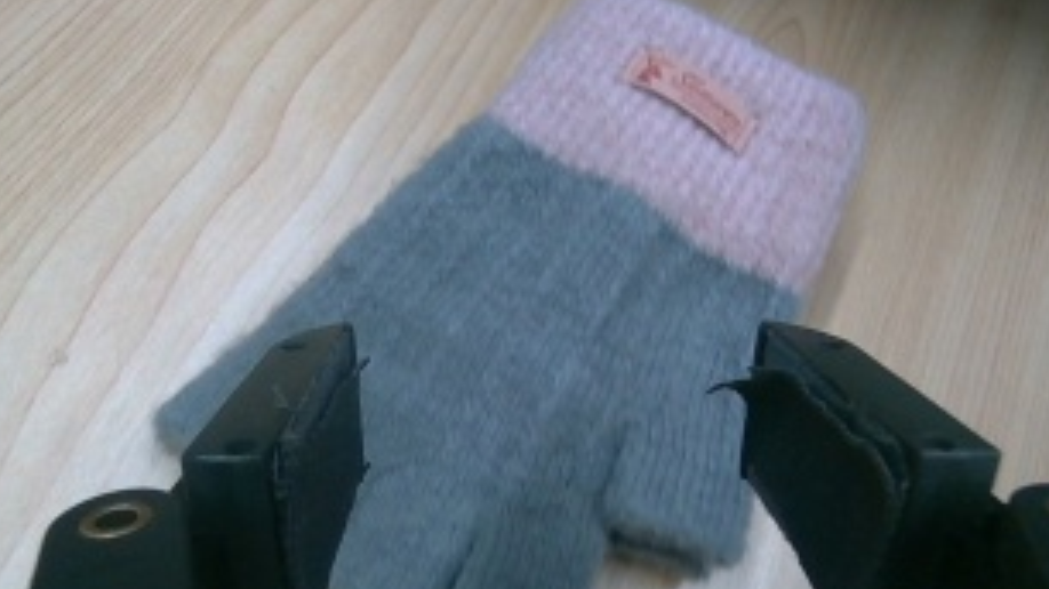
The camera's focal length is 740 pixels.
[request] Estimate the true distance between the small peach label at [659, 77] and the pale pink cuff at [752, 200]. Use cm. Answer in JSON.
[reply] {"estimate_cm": 3.4}
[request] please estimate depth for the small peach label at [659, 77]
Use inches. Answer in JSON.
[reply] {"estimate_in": 6.5}
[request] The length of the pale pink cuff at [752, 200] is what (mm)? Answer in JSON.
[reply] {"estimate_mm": 79}
